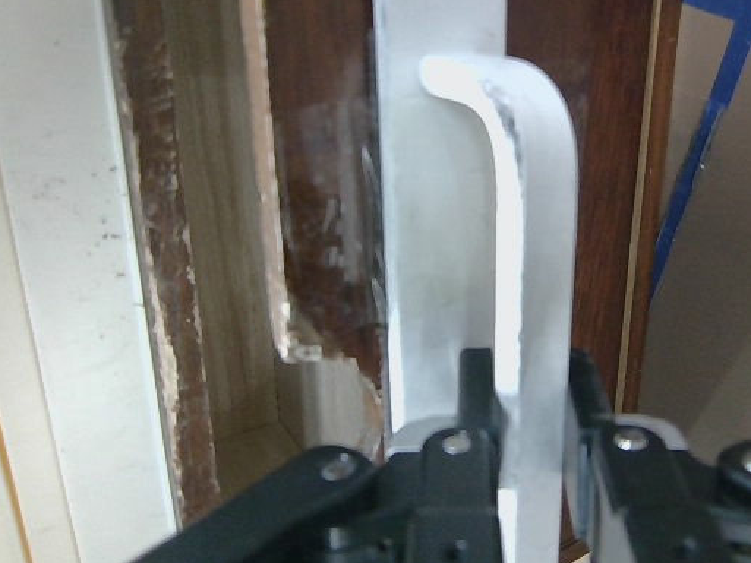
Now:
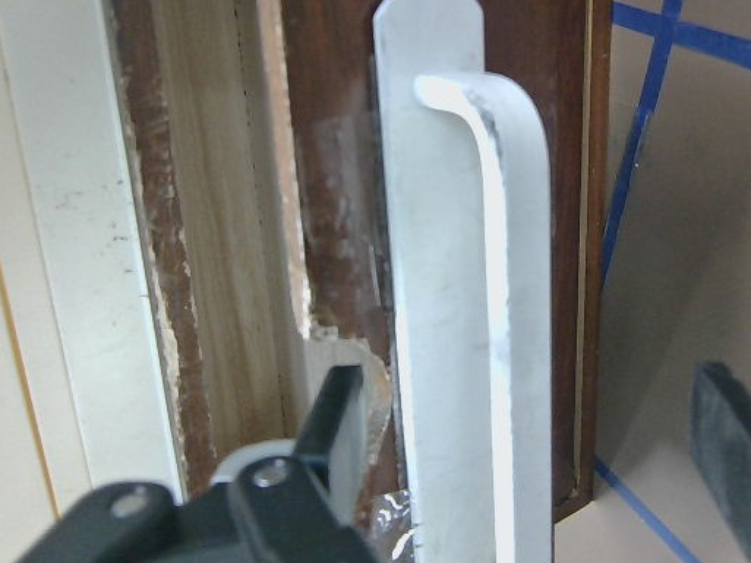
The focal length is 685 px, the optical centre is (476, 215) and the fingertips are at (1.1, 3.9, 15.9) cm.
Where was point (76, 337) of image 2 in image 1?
[56, 352]
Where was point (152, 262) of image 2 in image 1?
[150, 266]
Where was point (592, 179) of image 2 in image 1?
[648, 179]
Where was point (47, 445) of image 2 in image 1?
[19, 477]
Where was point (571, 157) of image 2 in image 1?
[628, 154]
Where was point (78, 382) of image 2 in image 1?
[57, 405]
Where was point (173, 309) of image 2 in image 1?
[173, 322]
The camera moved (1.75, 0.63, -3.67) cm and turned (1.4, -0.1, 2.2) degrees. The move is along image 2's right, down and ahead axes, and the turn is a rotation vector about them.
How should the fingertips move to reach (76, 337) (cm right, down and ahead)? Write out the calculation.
Match in image 1: (56, 352)
Lens distortion: small
With the camera's turn undone = (56, 352) rotated by (-1.4, 0.1, -2.2) degrees = (61, 385)
Disparity in y = 385 − 337 = 48 px
Pixels from centre = 385 − 215 = 170 px
Depth = (focal length × move down − pixels from centre × move ahead) / disparity = (685 × 0.63 − 170 × (-3.67)) / 48 = (431.55 − (-623.9)) / 48 = 1055.45 / 48 = 22.0 cm
Right of the camera = (x − centre x) × depth / focal length = (76 − 476) × 22.0 / 685 = -12.8 cm
Down from the camera = (y − centre y) × depth / focal length = (337 − 215) × 22.0 / 685 = 3.9 cm
From the fingertips = (right, down, depth) − fingertips = (-12.8, 3.9, 22.0) − (1.1, 3.9, 15.9) = (-13.9, 0.0, 6.1) cm
Between the fingers? no
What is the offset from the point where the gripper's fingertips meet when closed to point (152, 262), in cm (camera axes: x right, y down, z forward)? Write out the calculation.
Match in image 1: (150, 266)
Lens distortion: small
With the camera's turn undone = (150, 266) rotated by (-1.4, 0.1, -2.2) degrees = (153, 295)
Disparity in y = 295 − 262 = 33 px
Pixels from centre = 295 − 215 = 80 px
Depth = (focal length × move down − pixels from centre × move ahead) / disparity = (685 × 0.63 − 80 × (-3.67)) / 33 = (431.55 − (-293.6)) / 33 = 725.15 / 33 = 22.0 cm
Right of the camera = (x − centre x) × depth / focal length = (152 − 476) × 22.0 / 685 = -10.4 cm
Down from the camera = (y − centre y) × depth / focal length = (262 − 215) × 22.0 / 685 = 1.5 cm
From the fingertips = (right, down, depth) − fingertips = (-10.4, 1.5, 22.0) − (1.1, 3.9, 15.9) = (-11.5, -2.4, 6.1) cm
Between the fingers? no
